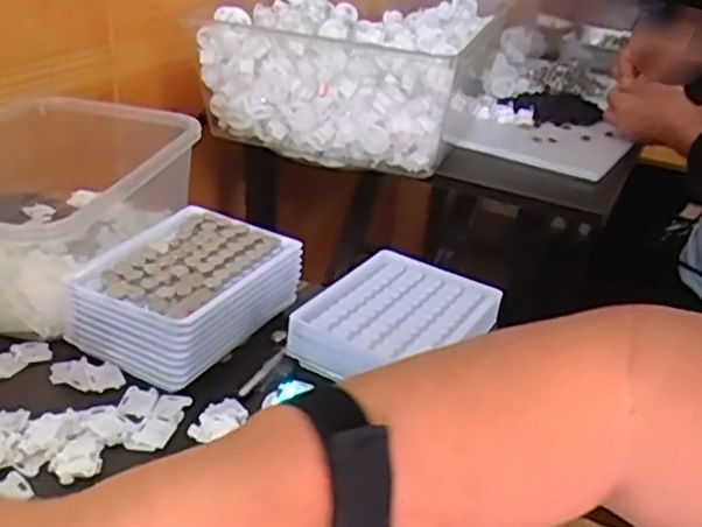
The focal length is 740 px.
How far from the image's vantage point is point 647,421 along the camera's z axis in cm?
28.6

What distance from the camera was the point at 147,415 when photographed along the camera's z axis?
0.425m

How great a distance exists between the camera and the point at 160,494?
234 mm

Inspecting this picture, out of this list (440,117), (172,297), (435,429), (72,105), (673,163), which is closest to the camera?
(435,429)

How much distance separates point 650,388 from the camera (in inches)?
11.48

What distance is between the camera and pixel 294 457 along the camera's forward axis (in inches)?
9.87

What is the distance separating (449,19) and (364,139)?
220 millimetres

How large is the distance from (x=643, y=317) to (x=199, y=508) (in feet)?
0.679

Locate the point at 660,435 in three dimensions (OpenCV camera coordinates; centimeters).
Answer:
(11.8, 6.6, 28.2)

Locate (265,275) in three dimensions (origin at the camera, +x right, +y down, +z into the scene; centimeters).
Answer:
(-5.8, 0.8, 49.9)

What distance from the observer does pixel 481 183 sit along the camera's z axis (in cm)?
79.4

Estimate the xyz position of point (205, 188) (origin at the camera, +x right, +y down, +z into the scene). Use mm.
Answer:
(-189, -98, 963)

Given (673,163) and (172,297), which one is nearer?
(172,297)

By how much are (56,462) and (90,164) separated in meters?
0.363

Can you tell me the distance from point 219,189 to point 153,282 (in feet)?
1.728

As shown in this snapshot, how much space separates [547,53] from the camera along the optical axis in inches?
50.21

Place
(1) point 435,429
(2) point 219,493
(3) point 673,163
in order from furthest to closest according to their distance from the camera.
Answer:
(3) point 673,163
(1) point 435,429
(2) point 219,493

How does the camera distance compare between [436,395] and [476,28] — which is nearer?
[436,395]

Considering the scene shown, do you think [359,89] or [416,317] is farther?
[359,89]

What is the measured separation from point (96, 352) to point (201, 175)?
1.674ft

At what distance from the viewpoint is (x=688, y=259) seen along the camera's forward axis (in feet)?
3.193

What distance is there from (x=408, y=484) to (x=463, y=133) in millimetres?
680

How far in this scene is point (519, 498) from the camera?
281 mm
